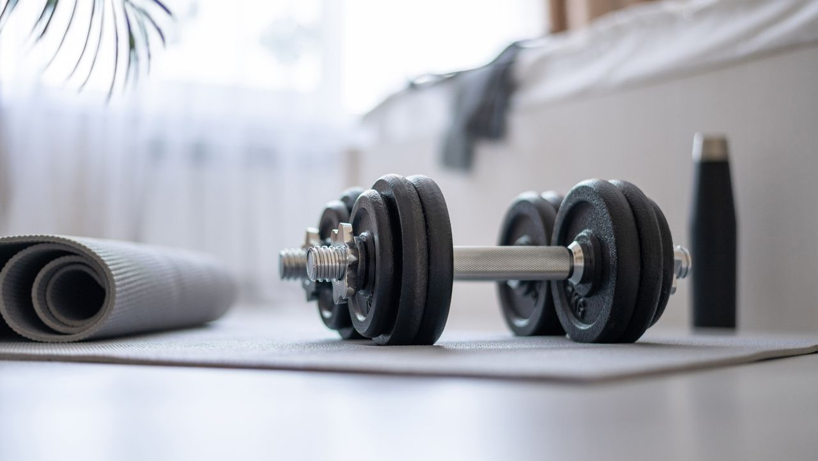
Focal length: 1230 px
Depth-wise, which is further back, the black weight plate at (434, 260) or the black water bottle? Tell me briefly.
The black water bottle sits farther back.
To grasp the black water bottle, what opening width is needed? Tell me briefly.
Close to 0.06 meters.
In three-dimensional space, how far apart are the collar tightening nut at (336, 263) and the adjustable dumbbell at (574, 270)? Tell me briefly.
That's roughly 0.24 meters.
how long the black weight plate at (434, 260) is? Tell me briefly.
close to 0.15 meters
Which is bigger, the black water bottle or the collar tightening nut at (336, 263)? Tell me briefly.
The black water bottle is physically larger.
